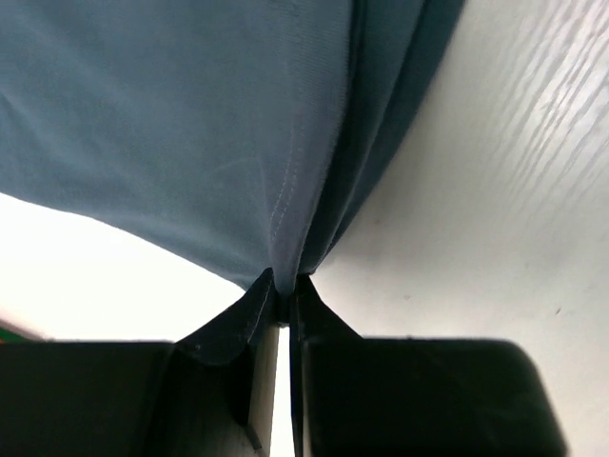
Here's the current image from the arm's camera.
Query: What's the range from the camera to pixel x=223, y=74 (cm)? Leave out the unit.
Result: 12.2
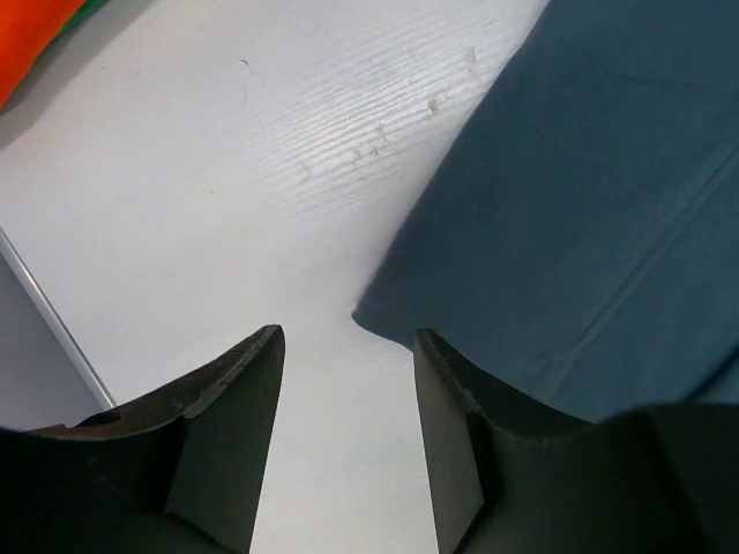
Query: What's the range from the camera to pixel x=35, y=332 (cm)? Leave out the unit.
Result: 32.0
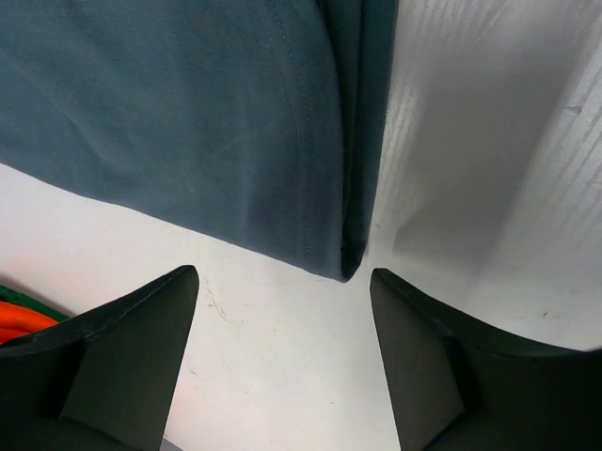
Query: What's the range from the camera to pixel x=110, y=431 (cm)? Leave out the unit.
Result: 8.2
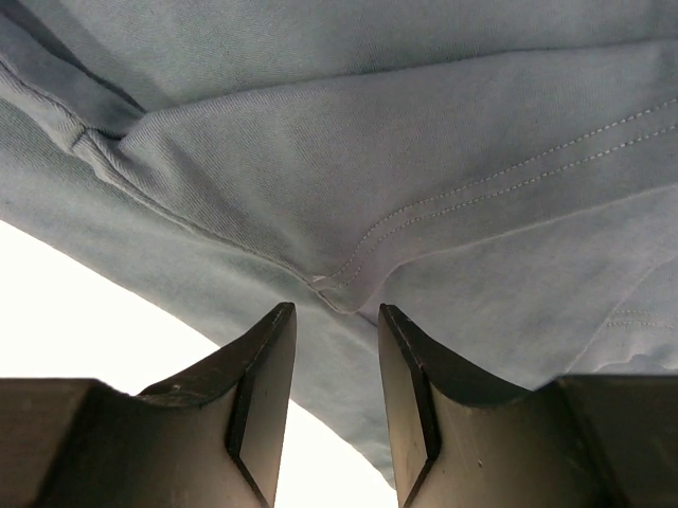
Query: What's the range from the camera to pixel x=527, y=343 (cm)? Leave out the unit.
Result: 18.1
